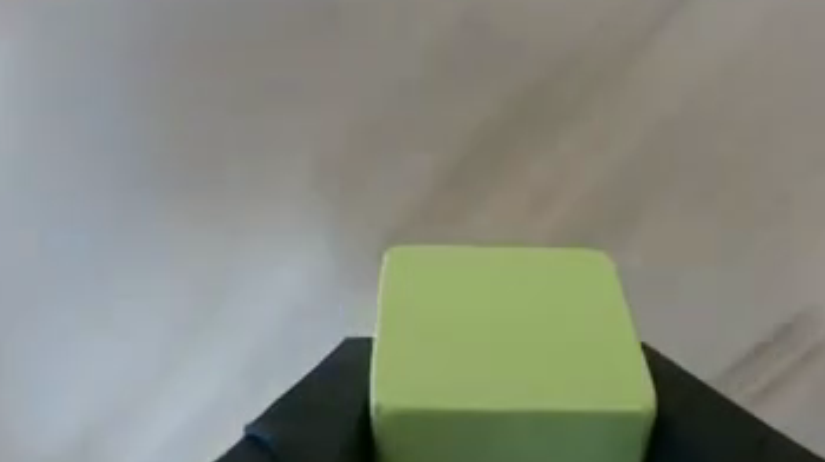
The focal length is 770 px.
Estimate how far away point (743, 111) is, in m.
0.12
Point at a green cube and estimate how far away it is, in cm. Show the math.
Location: (510, 406)
Edge pixels: (371, 414), (654, 414)
Size in the image = 654 - 371 = 283 px
Actual size ~ 3.0 cm
Distance = focal length * actual size / size in the image = 770 * 3.0 / 283 = 8.2 cm
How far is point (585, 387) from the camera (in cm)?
8.1
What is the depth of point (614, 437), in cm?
8.1
